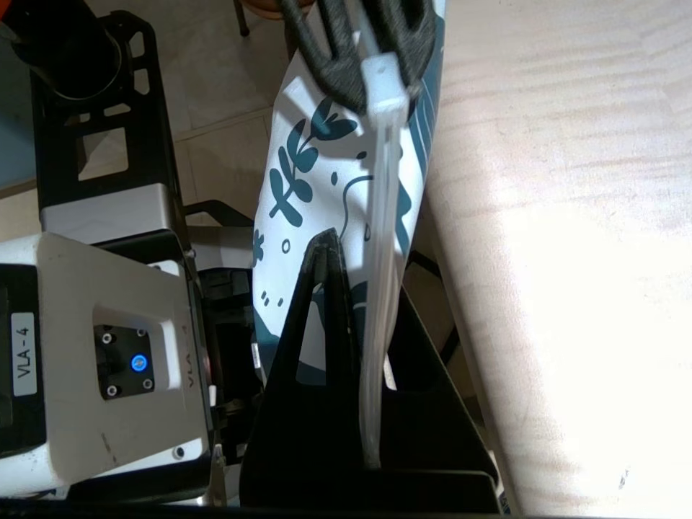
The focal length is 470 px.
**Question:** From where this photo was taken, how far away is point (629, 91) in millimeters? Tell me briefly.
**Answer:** Its depth is about 278mm.

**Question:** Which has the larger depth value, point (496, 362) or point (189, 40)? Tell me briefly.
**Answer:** point (189, 40)

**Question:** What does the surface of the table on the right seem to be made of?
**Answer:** Light wood or wood-effect laminate

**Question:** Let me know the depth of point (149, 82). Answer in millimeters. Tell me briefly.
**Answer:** 528mm.

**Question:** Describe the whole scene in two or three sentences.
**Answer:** A black gripper reaches in beside a pale table, with a long translucent strip or tube running between its jaws and a dark gripper part at the top. Behind it hangs a white item printed with teal leaves and shapes. On the left is a white and black robot part, with a tiled floor below.

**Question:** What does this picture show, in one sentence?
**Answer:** It shows a close view of robot gripper parts and a long translucent strip in front of a leaf-patterned item, next to a light-coloured table.

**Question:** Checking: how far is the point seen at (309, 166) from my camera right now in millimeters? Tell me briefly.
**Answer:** The depth is 124mm.

